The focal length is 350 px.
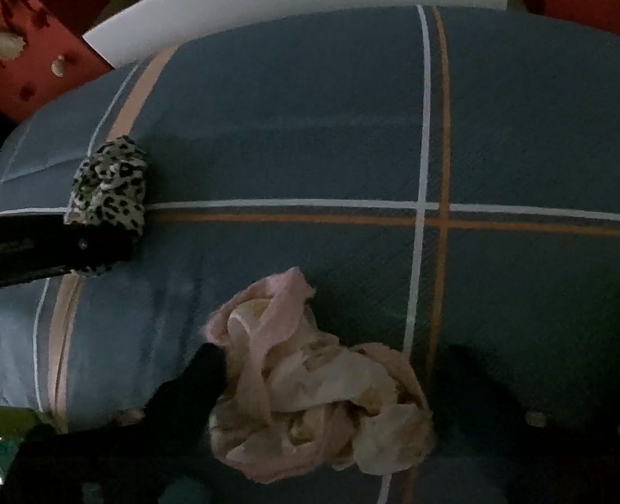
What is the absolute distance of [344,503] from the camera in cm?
10.6

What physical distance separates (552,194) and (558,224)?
0.045 ft

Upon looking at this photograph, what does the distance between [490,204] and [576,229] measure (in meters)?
0.040

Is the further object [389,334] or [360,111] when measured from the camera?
[360,111]

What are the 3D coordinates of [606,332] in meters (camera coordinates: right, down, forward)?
(0.114, 0.031, 0.094)

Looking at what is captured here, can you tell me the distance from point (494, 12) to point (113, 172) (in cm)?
24.4

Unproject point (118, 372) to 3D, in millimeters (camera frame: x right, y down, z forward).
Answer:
(-102, 63, 154)

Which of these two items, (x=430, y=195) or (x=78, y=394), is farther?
(x=78, y=394)

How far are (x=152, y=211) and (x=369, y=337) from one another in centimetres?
13.2

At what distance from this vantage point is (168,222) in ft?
0.556

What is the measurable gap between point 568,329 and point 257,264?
0.426 ft

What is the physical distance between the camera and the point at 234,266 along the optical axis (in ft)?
0.490

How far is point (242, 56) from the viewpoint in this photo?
0.198 m

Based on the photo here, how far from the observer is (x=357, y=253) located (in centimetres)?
13.5

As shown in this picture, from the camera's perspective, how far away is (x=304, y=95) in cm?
16.9

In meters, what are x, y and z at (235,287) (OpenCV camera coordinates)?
(-0.032, 0.015, 0.146)

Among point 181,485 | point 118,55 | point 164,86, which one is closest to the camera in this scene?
point 181,485

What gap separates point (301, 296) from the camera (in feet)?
0.341

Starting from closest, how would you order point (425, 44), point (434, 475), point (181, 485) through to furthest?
1. point (434, 475)
2. point (181, 485)
3. point (425, 44)

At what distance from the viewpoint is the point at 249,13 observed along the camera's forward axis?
0.763 ft

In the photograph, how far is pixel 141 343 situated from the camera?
15.4 centimetres

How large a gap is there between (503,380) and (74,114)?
1.242 feet

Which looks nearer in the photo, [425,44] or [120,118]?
[425,44]
